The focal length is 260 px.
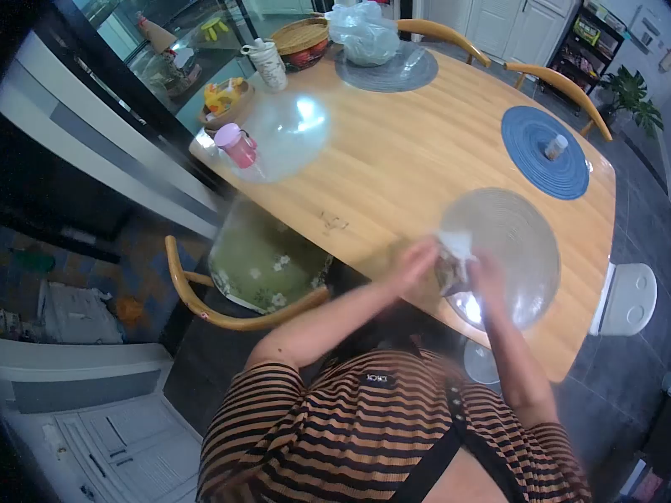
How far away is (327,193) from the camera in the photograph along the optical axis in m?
0.616

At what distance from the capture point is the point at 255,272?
3.006ft

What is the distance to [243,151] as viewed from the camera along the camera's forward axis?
67.4 cm

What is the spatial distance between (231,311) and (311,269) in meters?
0.568

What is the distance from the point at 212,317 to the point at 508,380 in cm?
64.5

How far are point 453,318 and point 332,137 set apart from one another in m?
0.536

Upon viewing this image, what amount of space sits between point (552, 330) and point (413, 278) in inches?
17.29

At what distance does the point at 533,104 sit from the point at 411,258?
0.772 meters

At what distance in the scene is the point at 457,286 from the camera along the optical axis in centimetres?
39.4

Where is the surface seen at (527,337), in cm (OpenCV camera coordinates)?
(44.2, 20.2, 45.6)

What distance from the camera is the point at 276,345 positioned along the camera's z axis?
1.098ft

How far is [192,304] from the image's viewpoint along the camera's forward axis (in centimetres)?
60.2

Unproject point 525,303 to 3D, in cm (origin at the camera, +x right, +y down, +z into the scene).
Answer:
(44.1, 12.4, 47.9)

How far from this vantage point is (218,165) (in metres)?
0.693

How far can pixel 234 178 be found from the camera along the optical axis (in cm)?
67.6

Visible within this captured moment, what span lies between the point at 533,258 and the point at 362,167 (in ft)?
1.565

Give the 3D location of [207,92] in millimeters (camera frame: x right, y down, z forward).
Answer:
(-413, -491, 625)

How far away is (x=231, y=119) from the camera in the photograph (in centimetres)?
70.1
